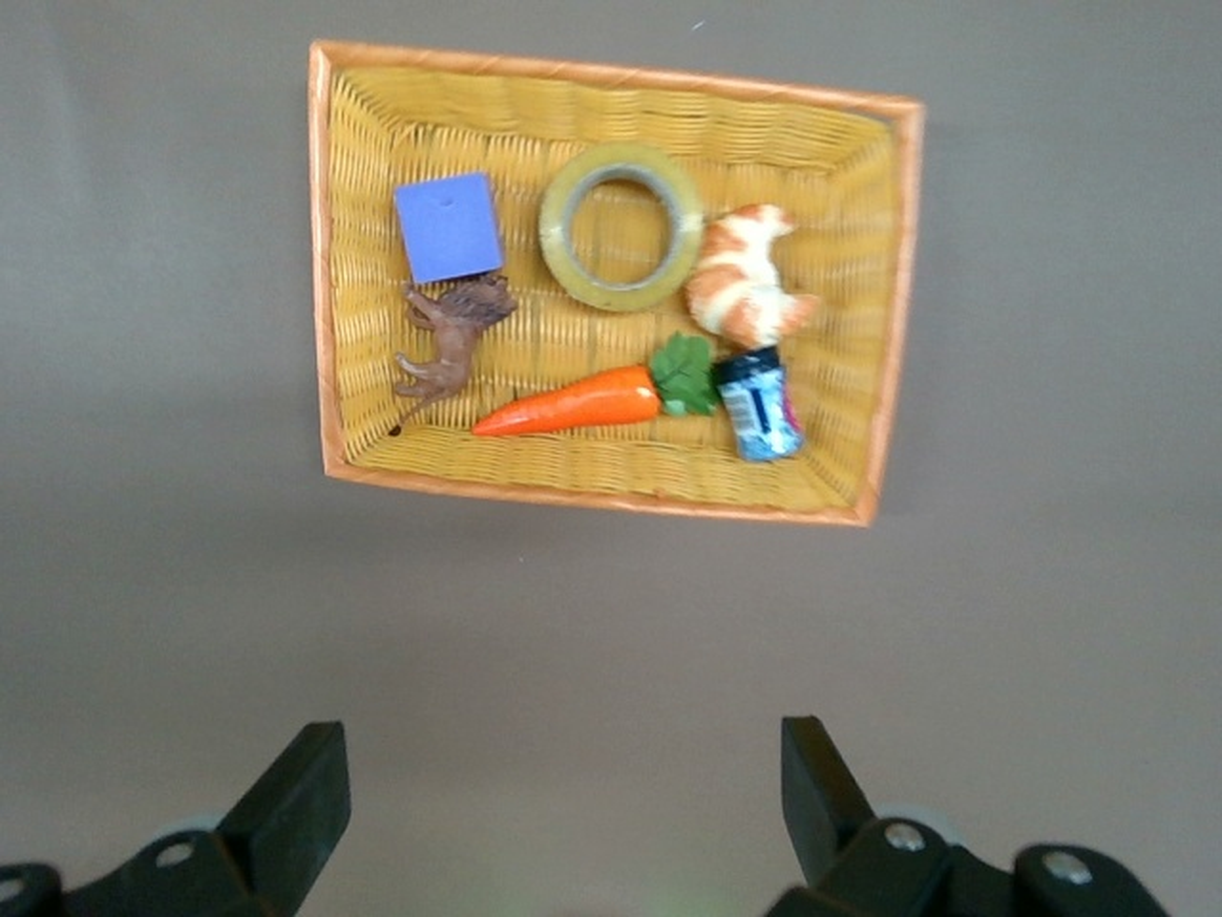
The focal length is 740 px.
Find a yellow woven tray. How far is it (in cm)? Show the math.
Position in the image: (401, 115)
Edge pixels: (315, 261), (906, 312)
Size in pixels = √((906 - 315)² + (312 - 261)²) = 593 px
Real size ≈ 39.4 cm
Distance = focal length · real size / size in pixels = 740 · 39.4 / 593 = 49.2 cm
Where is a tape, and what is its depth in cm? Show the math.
Position in the image: (638, 163)
Edge pixels: (622, 144), (622, 310)
Size in pixels = 310 - 144 = 166 px
Real size ≈ 10.8 cm
Distance = focal length · real size / size in pixels = 740 · 10.8 / 166 = 48.1 cm
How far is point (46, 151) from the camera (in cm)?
53.2
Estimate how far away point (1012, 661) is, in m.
0.615
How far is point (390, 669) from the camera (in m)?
0.611
